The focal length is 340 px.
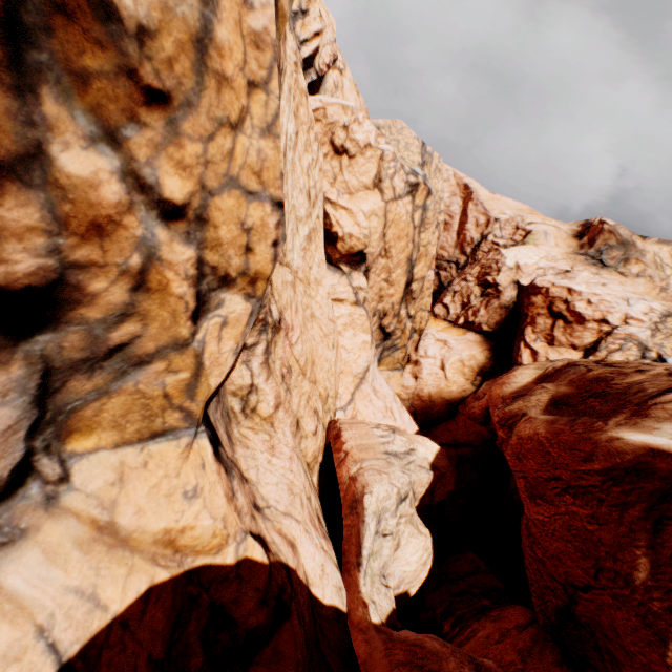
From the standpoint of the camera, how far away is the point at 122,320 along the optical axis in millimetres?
5727

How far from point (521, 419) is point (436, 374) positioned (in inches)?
668

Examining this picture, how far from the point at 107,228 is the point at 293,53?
1314 cm

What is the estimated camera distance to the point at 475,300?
3538 centimetres

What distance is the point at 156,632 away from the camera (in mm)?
6176

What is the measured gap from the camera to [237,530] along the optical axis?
7879 mm

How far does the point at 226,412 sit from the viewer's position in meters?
10.8

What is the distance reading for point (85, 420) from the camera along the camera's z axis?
21.5 feet

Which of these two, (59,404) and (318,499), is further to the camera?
(318,499)

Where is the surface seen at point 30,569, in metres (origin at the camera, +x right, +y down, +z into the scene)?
(-5.13, 3.93, 5.65)

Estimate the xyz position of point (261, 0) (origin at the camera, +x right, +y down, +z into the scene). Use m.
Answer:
(-1.23, -5.55, 5.56)

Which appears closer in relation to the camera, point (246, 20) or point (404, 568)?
point (246, 20)

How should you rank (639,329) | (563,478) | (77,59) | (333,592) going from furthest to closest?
(639,329), (563,478), (333,592), (77,59)

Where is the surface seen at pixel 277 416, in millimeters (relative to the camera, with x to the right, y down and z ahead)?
(-2191, 3020, 12633)

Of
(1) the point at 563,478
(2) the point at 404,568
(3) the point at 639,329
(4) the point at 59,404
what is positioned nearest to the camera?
(4) the point at 59,404

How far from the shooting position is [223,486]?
8.12 meters

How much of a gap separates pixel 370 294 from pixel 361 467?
14611 millimetres

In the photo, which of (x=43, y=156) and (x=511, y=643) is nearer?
(x=43, y=156)

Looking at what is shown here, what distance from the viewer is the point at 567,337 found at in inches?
1120

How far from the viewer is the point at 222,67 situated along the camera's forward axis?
5.28 meters

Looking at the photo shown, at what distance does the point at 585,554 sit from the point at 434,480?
684cm

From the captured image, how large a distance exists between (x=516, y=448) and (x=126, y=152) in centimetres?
1660

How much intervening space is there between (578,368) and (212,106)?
20.2 meters
